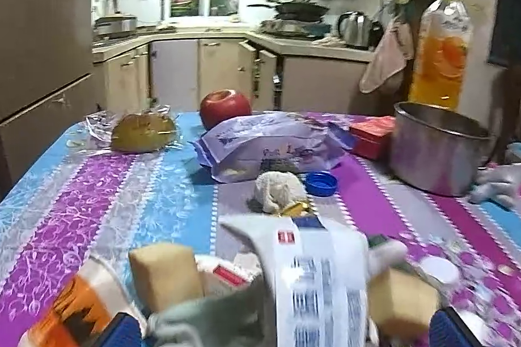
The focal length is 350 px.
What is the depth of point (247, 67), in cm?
194.1
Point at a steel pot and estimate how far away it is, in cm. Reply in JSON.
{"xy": [436, 151], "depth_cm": 39.4}
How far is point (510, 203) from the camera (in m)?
0.412
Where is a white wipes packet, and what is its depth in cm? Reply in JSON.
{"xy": [317, 321], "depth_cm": 13.7}
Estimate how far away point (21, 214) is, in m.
0.308
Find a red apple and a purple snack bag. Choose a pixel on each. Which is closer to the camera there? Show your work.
Red apple: pixel (226, 103), depth ≈ 48.6 cm
Purple snack bag: pixel (271, 146), depth ≈ 39.0 cm
Compare the depths: 39.0 < 48.6
Closer: purple snack bag
